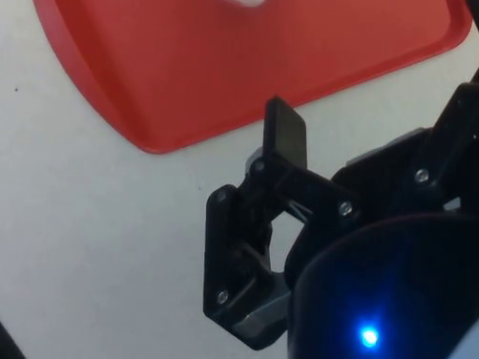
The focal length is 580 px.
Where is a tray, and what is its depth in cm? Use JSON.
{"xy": [363, 6], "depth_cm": 55.1}
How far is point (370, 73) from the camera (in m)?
0.573
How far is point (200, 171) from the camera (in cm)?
61.5
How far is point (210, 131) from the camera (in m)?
0.594
